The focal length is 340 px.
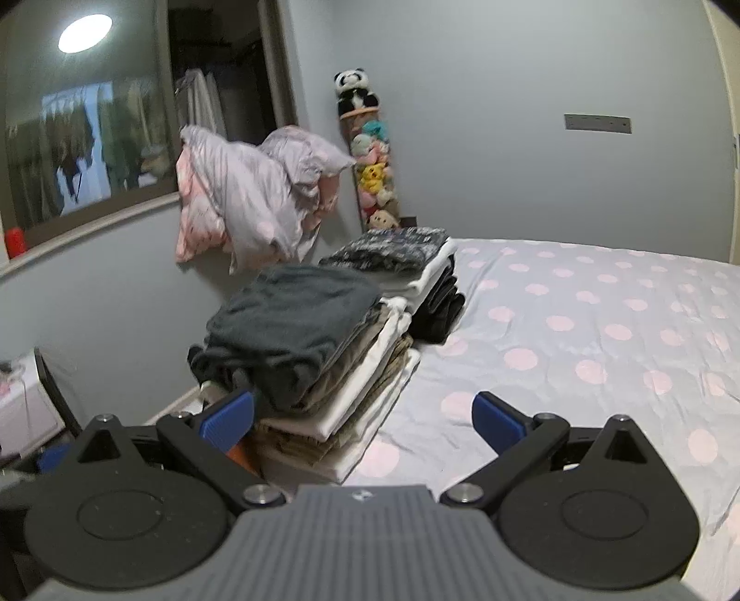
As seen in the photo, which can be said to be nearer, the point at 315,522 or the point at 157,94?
the point at 315,522

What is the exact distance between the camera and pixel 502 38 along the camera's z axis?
1.534 meters

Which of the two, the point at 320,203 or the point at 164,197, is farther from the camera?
the point at 320,203

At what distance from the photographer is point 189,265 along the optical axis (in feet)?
4.737

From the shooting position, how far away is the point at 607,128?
1.468 meters

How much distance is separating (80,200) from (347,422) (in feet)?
4.637

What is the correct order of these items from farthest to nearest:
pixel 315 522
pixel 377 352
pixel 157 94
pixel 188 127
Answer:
pixel 188 127, pixel 157 94, pixel 377 352, pixel 315 522

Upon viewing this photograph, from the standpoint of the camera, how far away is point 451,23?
1.629 m

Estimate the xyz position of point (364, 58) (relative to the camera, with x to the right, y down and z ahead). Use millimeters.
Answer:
(1, -1829, 2031)

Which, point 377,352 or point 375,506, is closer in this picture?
point 375,506

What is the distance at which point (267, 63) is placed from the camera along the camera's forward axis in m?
1.886

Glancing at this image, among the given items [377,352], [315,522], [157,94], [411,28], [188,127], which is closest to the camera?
[315,522]

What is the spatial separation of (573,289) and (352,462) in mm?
796

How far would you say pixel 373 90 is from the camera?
212.7cm

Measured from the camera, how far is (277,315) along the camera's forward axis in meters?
0.440

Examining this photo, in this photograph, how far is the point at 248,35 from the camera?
2298mm

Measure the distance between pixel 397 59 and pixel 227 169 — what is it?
1.528 metres

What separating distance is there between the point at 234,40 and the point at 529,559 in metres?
3.655

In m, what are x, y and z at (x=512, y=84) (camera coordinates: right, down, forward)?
(0.928, -1.405, 1.664)

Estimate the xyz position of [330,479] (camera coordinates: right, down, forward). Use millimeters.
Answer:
(-51, 258, 476)

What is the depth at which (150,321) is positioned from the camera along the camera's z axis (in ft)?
4.240

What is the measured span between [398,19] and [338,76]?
631mm

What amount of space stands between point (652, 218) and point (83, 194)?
2981 millimetres
